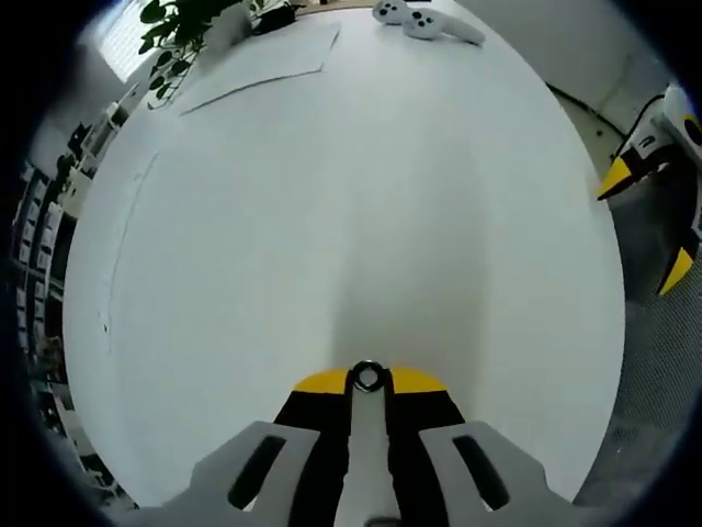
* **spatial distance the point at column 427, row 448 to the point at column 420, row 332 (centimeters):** 8
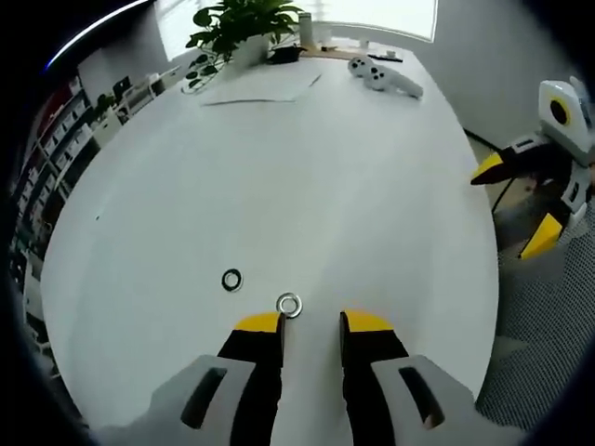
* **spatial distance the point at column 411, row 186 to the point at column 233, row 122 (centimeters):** 28
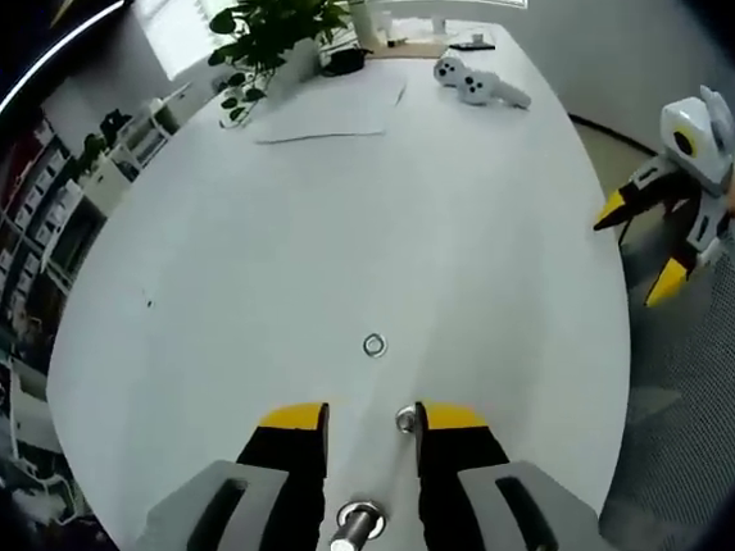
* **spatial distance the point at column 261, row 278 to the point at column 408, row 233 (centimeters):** 16
